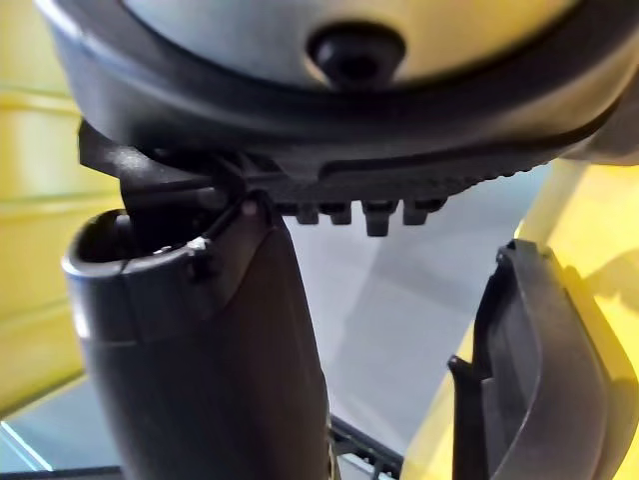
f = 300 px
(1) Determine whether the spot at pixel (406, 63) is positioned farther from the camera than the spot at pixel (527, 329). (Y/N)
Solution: N
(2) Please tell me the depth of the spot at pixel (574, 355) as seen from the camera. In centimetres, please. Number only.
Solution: 11.4
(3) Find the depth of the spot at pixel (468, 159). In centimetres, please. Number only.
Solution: 6.5
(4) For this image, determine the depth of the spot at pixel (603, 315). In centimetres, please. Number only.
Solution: 12.8
